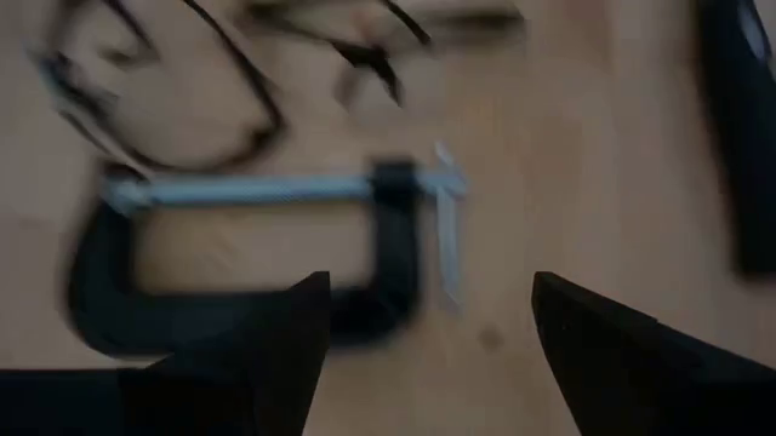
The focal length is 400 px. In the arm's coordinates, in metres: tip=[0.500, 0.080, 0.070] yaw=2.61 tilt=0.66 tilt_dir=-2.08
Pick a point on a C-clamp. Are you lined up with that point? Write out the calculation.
C-clamp: at (244, 256)
Spot straight below the gripper: (418, 307)
Offset right in the image: about -0.079 m
Offset up in the image: about 0.022 m
Image right, in the arm's axes = (cos(yaw), sin(yaw)) = (cos(2.61), sin(2.61)) = (-0.862, 0.507)
Image up, in the arm's axes = (-sin(yaw), cos(yaw)) = (-0.507, -0.862)
Move = offset right * image right + offset up * image up = -0.079 * (-0.862, 0.507) + 0.022 * (-0.507, -0.862) = (0.057, -0.059) m
Target = tip + move = (0.500, 0.080) + (0.057, -0.059) = (0.557, 0.021) m
Length of the move = sqrt(0.057^2 + (-0.059)^2) = 0.082 m
Lined up (within 0.02 m)? 0.082 >= 0.02, so no
